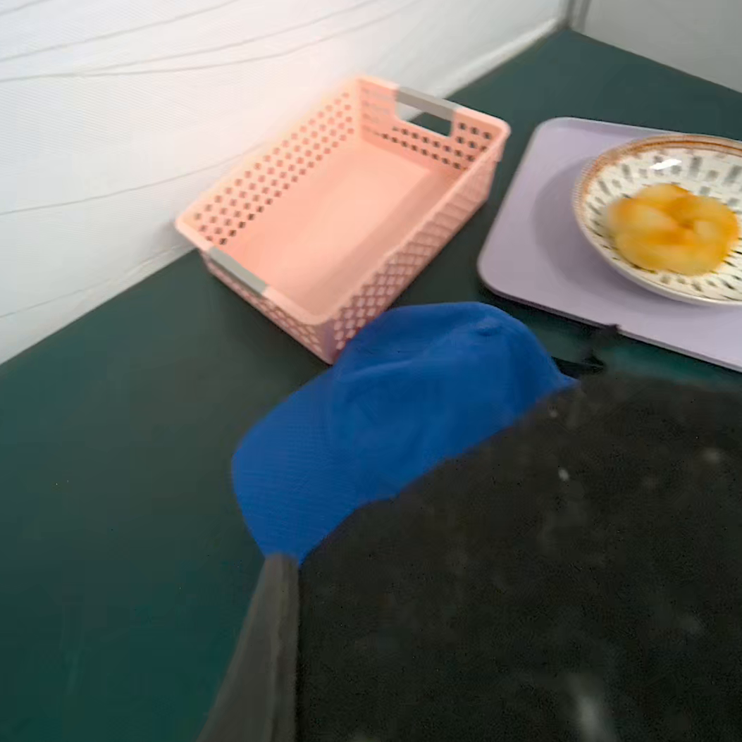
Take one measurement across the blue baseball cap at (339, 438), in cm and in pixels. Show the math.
Physical span ≈ 23.8 cm
Edge pixels: (239, 504), (519, 322)
Span in pixels = √((519 - 239)² + (504 - 322)²) = 334 px
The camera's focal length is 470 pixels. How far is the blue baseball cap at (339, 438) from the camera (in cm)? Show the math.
Depth = focal length × physical span / span in pixels = 470 × 23.8 / 334 = 33.5 cm
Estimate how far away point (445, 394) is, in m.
0.314
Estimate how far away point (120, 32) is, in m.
0.414
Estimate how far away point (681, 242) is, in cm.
40.5
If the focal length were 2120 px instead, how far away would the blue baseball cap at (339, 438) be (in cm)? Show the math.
Depth = focal length × physical span / span in pixels = 2120 × 23.8 / 334 = 151.1 cm
